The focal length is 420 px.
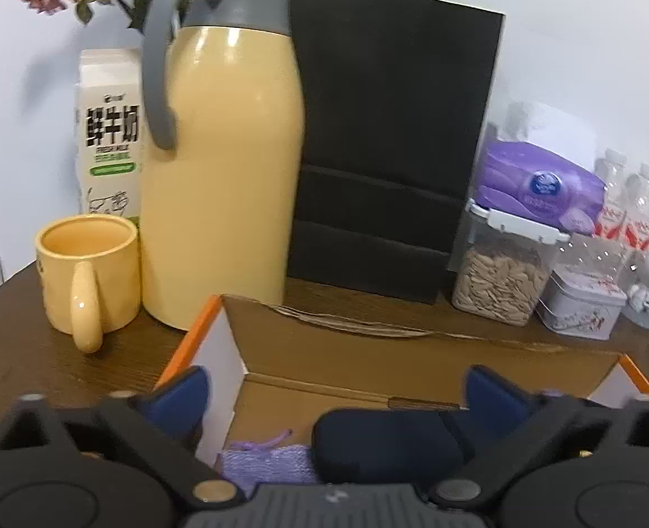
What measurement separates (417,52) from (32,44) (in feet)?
2.044

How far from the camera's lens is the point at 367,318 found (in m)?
0.420

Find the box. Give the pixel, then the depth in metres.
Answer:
[342,340], 0.284 metres

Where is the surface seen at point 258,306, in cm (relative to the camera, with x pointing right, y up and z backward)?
(-4.4, -2.9, -27.7)

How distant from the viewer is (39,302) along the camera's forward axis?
0.337m

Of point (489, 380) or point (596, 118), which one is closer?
point (489, 380)

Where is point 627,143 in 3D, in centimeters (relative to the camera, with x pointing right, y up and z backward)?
(42.4, 17.2, -45.4)

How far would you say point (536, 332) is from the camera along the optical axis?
436 mm

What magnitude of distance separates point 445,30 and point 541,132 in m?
0.163

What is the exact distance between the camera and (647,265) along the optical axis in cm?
47.7

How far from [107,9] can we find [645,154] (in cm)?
81.9

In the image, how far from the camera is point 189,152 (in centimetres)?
28.2

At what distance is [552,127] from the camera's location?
412 millimetres

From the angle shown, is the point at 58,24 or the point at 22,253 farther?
the point at 22,253

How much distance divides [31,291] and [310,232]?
311mm

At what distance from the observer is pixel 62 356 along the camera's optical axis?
283mm

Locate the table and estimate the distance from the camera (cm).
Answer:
(6, 340), 28.0 cm

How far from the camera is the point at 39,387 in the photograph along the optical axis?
0.248 meters

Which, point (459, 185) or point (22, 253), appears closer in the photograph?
point (459, 185)
